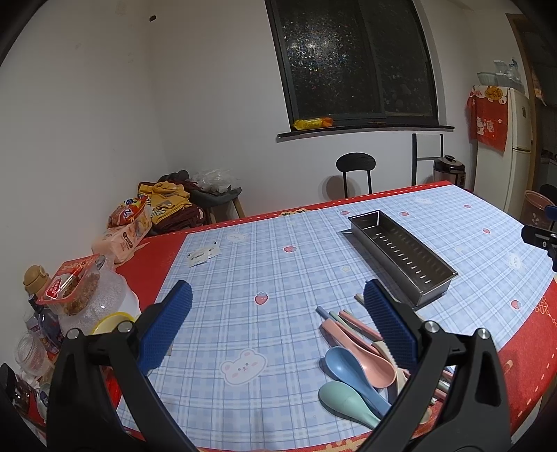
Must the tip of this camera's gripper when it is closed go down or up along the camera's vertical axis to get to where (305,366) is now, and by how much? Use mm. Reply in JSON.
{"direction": "down", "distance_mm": 161}

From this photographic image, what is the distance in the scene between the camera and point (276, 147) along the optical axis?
4.299 feet

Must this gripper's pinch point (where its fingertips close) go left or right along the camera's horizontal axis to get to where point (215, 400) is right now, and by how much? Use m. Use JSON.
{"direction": "left", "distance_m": 0.084}

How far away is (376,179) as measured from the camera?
1469 millimetres

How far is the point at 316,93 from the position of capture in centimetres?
127.3

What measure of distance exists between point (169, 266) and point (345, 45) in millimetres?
1730

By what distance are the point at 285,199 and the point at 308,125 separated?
0.519 m

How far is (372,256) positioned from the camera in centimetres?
42.6

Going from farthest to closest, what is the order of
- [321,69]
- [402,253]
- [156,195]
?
[321,69] > [156,195] > [402,253]

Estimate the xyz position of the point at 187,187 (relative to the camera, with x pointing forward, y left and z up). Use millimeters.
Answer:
(1044, 477, 184)

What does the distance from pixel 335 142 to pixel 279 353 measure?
1.337m

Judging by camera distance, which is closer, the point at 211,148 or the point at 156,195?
the point at 156,195

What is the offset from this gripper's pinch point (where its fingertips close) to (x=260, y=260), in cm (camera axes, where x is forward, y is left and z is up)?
(35.6, 4.0, -5.1)

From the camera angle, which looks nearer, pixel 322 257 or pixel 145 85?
pixel 322 257

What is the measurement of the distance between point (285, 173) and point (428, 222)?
102.2 cm

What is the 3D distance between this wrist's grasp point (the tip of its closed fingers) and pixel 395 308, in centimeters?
7.4

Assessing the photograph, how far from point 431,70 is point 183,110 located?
206.5 centimetres

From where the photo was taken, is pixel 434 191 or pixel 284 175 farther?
pixel 284 175

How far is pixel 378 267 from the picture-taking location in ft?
1.287

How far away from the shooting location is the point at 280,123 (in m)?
1.251

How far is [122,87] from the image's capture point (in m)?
0.722

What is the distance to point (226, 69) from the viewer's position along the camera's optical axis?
105.9cm

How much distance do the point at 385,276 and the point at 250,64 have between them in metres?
1.351

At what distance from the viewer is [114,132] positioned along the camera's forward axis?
70.9cm

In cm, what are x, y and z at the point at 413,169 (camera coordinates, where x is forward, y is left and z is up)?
(145.2, -109.1, 43.7)

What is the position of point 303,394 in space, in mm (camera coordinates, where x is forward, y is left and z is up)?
(207, -31, -217)

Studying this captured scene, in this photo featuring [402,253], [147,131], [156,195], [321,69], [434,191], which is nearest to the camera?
[402,253]
